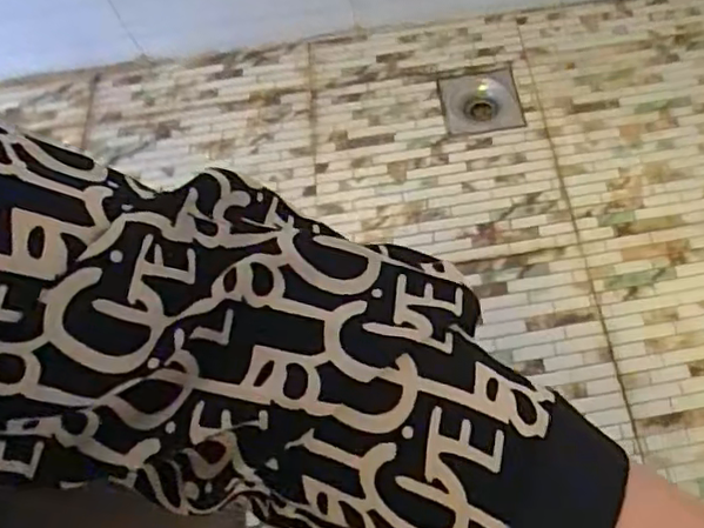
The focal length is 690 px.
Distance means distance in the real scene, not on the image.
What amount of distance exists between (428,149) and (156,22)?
1.419 ft

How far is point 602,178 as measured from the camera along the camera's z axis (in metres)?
0.792

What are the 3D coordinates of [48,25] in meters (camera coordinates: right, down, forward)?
(-0.415, -0.336, 1.019)

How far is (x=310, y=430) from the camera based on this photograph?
0.789ft

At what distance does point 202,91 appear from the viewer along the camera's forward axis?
1.023m

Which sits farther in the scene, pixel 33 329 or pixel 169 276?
pixel 169 276

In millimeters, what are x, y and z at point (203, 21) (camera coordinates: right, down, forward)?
(-204, -342, 988)

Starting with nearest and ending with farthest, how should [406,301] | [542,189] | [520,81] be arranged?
[406,301] → [542,189] → [520,81]

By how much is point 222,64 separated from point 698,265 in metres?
0.697

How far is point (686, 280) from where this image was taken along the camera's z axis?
2.345 ft

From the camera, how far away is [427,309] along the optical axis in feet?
0.820

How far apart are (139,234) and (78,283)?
2.3 centimetres

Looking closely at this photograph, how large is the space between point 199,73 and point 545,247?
57.0 centimetres

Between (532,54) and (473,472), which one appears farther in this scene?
(532,54)

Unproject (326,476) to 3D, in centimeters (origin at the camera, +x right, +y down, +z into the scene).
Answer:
(-0.7, 7.2, 24.8)

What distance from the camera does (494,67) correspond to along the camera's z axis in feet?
2.992

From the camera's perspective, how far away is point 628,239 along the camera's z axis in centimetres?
74.8

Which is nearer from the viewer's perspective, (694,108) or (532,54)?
(694,108)

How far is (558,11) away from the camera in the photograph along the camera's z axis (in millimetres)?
926

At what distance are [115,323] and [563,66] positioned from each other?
78.3 cm

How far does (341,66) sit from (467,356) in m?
0.774

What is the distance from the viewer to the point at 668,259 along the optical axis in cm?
72.9

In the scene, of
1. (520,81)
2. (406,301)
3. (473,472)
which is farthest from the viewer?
(520,81)
